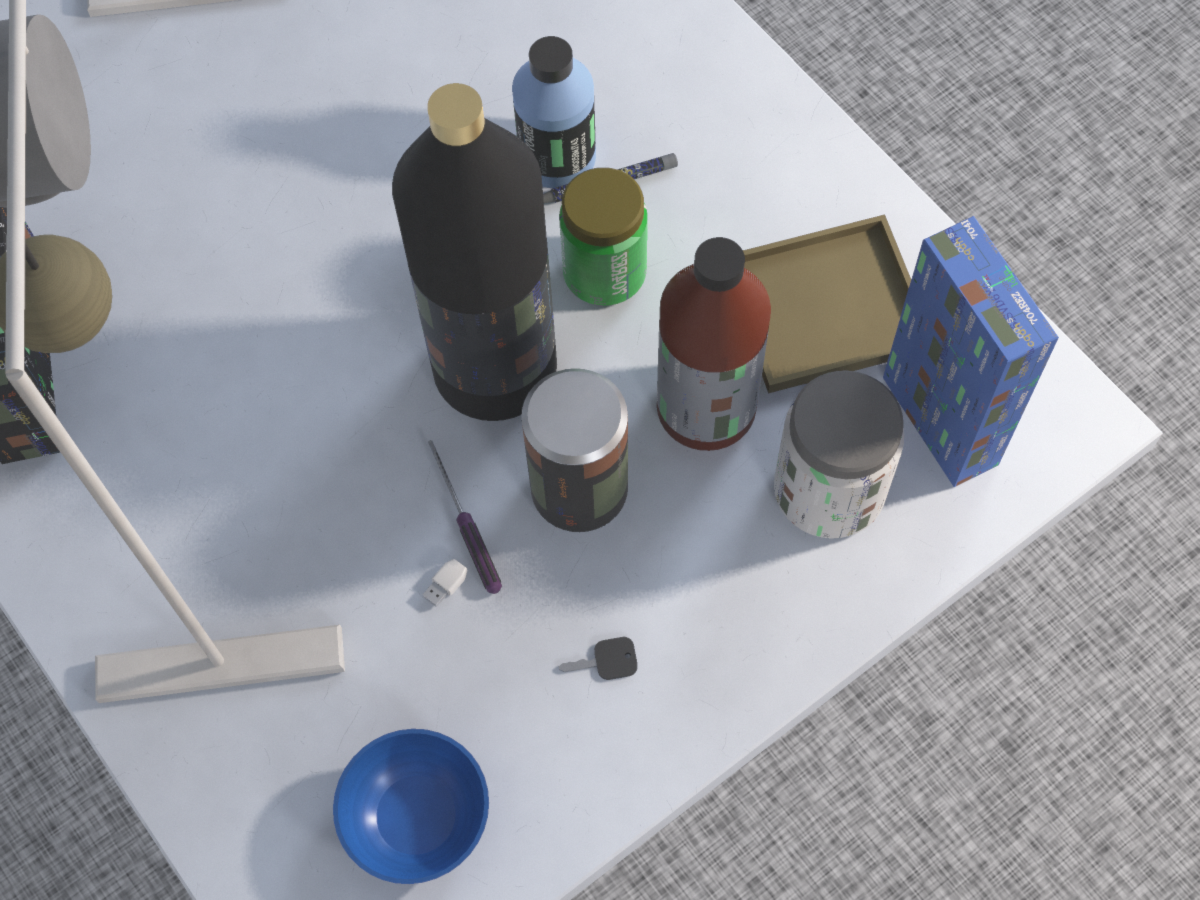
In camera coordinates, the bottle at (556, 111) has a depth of 1.23 m.
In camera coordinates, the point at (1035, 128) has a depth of 2.38 m.
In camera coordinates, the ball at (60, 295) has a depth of 0.83 m.
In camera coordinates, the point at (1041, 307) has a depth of 2.27 m.
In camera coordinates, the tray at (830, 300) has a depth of 1.26 m.
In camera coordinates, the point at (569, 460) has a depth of 1.09 m.
